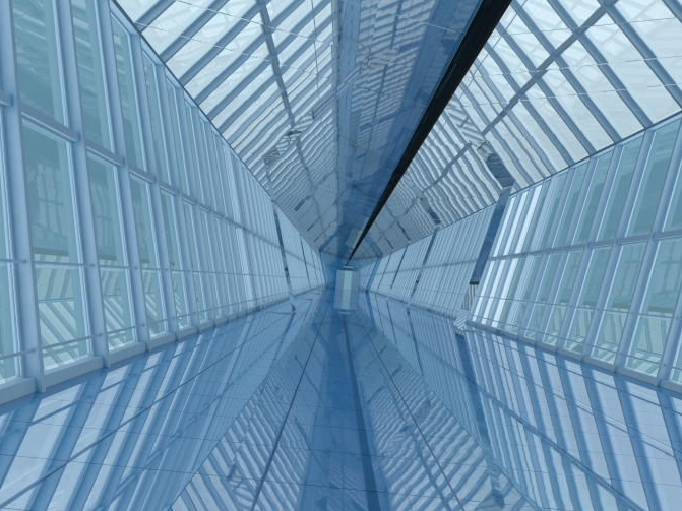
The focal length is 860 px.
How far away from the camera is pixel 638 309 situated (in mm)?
15186

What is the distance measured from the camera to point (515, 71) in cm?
1055

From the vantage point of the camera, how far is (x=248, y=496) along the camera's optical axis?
15.1ft

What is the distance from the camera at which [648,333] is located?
29967mm

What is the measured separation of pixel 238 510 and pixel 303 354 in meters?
8.55

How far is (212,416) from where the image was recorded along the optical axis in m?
6.86

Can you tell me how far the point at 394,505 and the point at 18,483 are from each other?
70.0 inches

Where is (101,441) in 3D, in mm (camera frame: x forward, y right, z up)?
(5566, -1402, -1033)

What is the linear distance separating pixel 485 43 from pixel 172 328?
6629 mm

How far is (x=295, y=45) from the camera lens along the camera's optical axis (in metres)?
11.2

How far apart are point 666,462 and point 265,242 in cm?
1960

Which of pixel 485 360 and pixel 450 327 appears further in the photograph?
pixel 450 327

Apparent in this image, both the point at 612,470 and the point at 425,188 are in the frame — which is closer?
the point at 612,470

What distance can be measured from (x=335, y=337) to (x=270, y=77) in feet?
18.0

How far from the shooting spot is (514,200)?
25.8 metres

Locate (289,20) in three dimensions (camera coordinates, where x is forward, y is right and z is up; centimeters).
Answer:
(1007, -63, 275)

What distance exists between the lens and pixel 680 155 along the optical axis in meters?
15.3

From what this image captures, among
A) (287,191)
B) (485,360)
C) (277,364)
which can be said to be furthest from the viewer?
(287,191)

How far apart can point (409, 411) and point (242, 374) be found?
2282mm

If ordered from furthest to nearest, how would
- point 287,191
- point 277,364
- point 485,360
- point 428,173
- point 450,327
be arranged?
point 287,191, point 450,327, point 428,173, point 485,360, point 277,364

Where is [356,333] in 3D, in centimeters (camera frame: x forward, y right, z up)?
(1905, 32, -152)

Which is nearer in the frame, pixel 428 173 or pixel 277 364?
pixel 277 364

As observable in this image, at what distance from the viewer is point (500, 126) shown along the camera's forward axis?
14.9 metres
